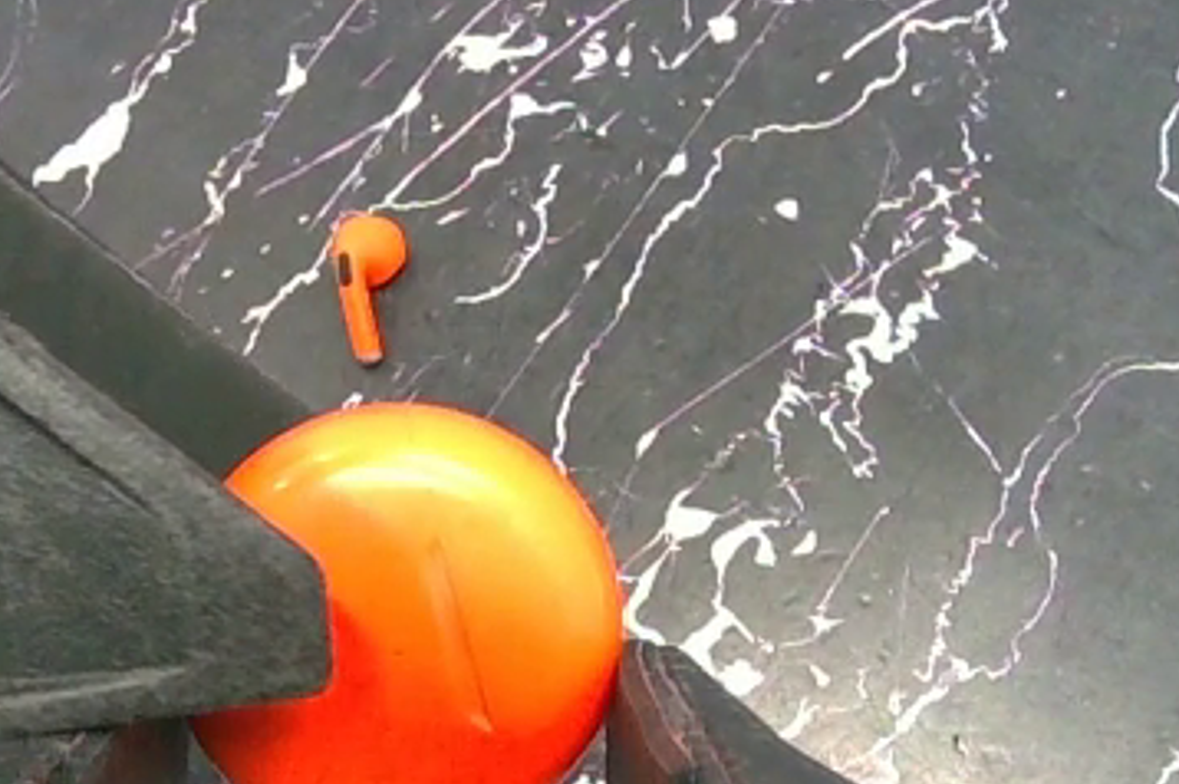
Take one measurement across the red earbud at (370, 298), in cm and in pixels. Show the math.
True size ≈ 3.3 cm
Edges: (370, 215), (370, 364)
Apparent size = 364 − 215 = 149 px
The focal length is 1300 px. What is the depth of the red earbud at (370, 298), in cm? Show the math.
Distance from the camera = focal length × true size / apparent size = 1300 × 3.3 / 149 = 28.8 cm
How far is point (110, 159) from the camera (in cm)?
31.7
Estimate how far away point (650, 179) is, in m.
0.29
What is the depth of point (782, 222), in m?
0.28
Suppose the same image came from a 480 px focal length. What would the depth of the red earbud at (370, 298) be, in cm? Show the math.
Distance from the camera = focal length × true size / apparent size = 480 × 3.3 / 149 = 10.6 cm
